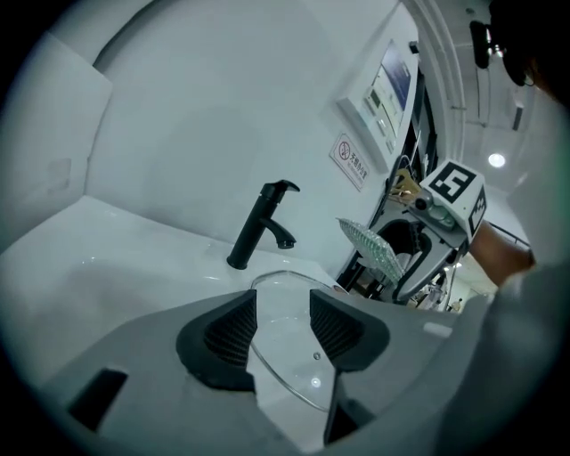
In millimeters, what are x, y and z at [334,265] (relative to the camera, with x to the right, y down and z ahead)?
(241, 201, 625)

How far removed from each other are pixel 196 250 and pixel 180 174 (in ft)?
0.539

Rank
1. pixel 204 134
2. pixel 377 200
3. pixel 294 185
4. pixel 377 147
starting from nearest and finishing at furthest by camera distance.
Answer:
1. pixel 294 185
2. pixel 204 134
3. pixel 377 147
4. pixel 377 200

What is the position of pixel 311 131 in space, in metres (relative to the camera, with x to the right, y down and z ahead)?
(0.076, -0.275, 0.344)

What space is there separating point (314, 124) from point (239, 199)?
31.1cm

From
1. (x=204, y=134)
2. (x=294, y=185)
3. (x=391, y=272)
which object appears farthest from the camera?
(x=204, y=134)

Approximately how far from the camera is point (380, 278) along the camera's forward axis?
1083 mm

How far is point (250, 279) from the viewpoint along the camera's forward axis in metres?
0.255

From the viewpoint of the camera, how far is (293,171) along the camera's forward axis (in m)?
0.365

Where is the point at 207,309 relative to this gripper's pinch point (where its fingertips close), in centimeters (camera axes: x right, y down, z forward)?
(-4.9, -0.9, -5.2)

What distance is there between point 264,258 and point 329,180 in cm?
33.5

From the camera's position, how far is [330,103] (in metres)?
0.334

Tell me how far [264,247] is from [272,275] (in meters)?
0.117

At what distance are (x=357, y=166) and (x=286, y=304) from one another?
556 mm

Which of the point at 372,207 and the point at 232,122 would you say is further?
the point at 372,207

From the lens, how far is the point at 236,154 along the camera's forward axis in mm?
277

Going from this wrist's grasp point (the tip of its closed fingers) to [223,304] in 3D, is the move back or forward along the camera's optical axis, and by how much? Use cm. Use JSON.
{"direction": "back", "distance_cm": 4.3}

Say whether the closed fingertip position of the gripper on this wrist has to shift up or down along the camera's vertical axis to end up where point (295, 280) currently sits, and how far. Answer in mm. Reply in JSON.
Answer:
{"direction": "down", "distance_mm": 90}

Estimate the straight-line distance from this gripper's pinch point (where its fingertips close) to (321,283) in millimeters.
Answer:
311

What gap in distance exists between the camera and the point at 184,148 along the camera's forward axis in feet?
0.709

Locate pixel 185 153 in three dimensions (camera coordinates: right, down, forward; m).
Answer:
(-0.206, -0.148, 0.221)

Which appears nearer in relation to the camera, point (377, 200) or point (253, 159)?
point (253, 159)

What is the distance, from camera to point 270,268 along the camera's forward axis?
32.4cm

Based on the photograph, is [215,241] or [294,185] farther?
[215,241]

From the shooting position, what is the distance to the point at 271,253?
1.289ft

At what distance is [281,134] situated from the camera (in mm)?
311

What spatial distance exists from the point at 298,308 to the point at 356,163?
0.560 m
